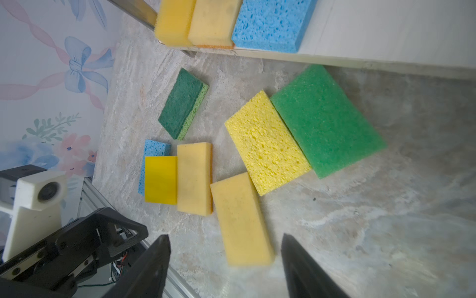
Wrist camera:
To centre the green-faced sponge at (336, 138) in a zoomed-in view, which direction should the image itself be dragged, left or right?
left
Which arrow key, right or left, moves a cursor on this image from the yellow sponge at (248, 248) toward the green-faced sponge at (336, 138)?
right
